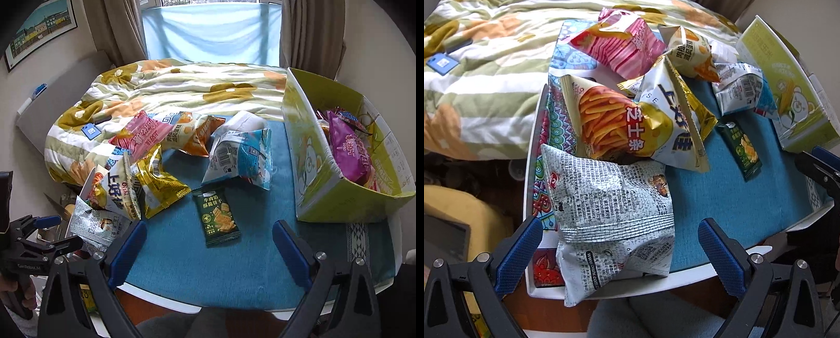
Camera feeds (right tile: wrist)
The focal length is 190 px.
- From the white table at (652, 287), how far is pixel (651, 169), in mm? A rough figure will do.
= 102
- I want to know how far the white table at (652, 287) is from the camera. Give it in mm. A rough figure will do.
= 138
- Depth-wise, pixel (651, 169) or pixel (766, 192): which comes first?
= pixel (651, 169)
- Depth reading at pixel (562, 219), in mm? A rough figure will do.
= 107
- i need the depth for pixel (620, 292)
Give it in mm. A rough figure will do.
= 127
- how far between pixel (614, 111) and pixel (705, 197)
Give it in mm. A rough figure will do.
= 147
